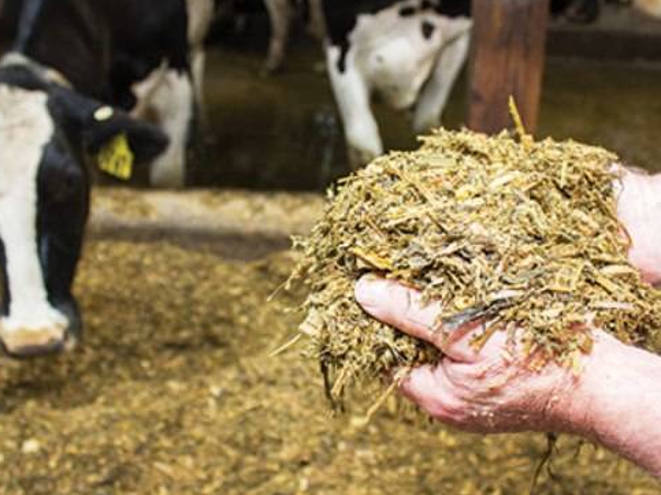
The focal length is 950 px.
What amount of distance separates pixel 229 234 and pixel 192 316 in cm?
42

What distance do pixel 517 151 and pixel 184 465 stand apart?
135cm

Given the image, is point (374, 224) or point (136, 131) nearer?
point (374, 224)

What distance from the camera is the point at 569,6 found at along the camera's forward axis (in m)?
6.06

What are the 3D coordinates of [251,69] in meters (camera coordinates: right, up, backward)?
(-0.53, 1.20, -6.41)

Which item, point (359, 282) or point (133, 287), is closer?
point (359, 282)

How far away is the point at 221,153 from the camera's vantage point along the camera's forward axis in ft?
16.7

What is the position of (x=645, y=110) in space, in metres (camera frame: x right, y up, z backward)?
(1.86, 0.81, -5.56)

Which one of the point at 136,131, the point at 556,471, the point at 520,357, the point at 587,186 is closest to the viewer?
the point at 520,357

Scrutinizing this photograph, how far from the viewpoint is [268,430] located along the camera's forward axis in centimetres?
261

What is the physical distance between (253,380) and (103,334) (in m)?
0.59

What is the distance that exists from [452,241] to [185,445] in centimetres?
146

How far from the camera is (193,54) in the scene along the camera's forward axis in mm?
4940

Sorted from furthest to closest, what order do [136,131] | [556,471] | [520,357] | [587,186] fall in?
1. [136,131]
2. [556,471]
3. [587,186]
4. [520,357]

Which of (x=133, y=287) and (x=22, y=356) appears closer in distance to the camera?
(x=22, y=356)

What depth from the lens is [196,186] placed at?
4755mm

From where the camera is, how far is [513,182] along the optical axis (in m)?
1.48

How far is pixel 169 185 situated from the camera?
4405 millimetres

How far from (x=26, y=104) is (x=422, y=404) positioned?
186 centimetres

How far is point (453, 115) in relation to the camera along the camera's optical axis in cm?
564

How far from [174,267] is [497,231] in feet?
7.22

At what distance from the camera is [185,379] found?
2862 millimetres

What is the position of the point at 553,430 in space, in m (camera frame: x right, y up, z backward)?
(0.32, -0.26, -1.34)
